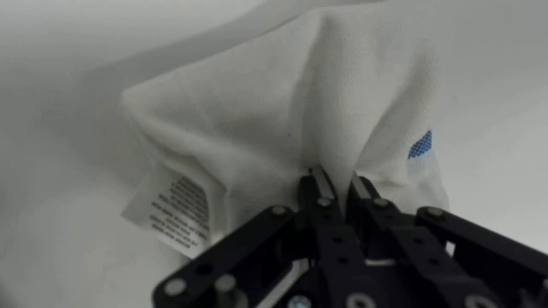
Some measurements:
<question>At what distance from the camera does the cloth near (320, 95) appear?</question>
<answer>15.2 centimeters</answer>
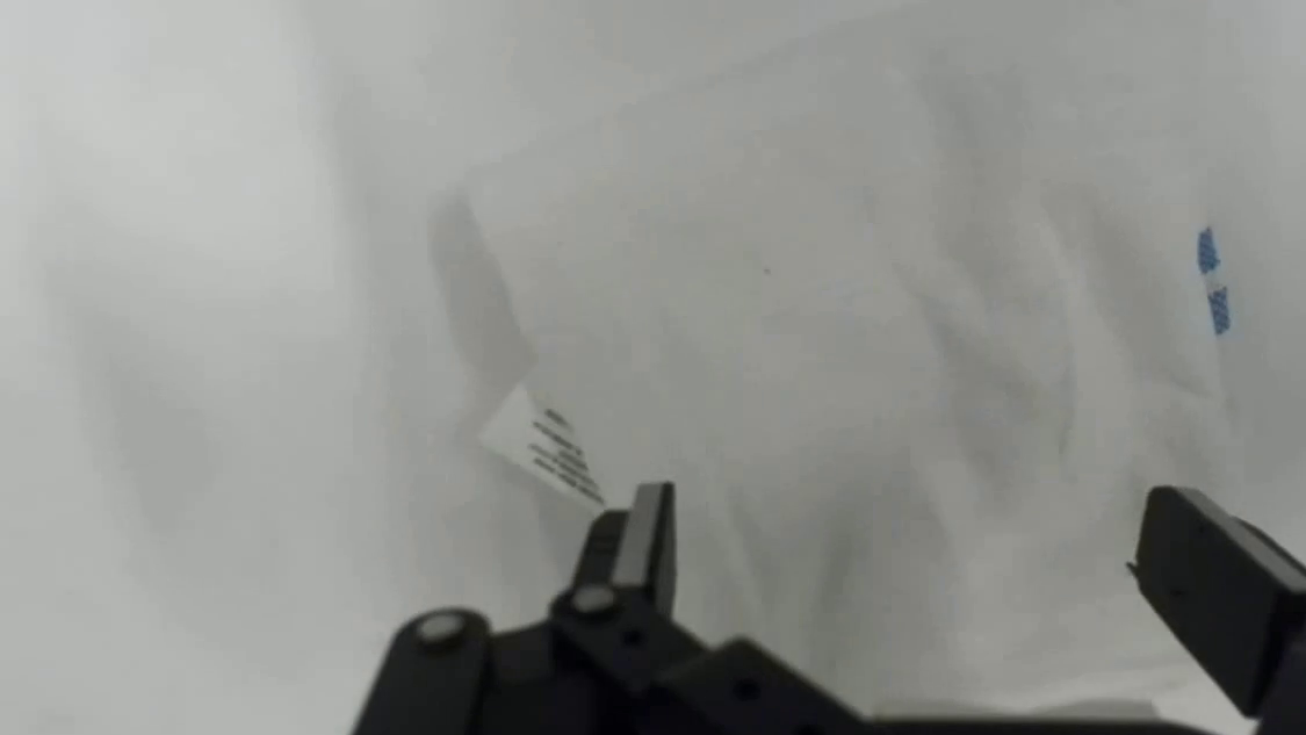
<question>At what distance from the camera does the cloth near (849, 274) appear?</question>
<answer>21.0 centimeters</answer>
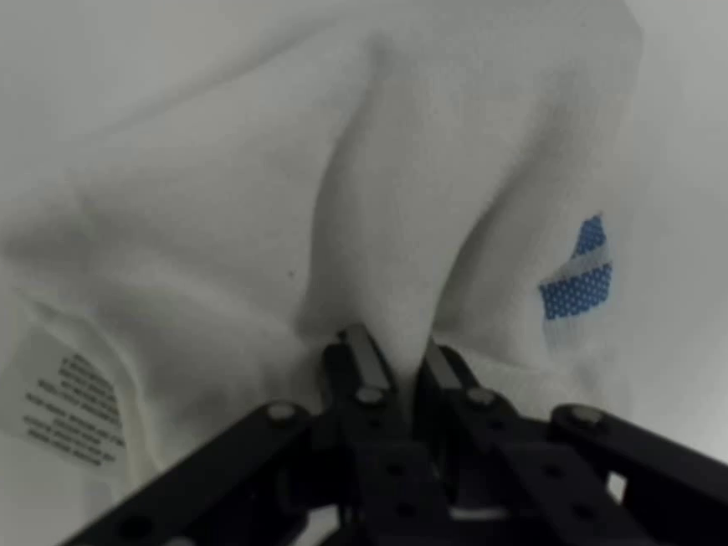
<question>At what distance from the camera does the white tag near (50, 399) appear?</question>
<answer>17.4 centimeters</answer>
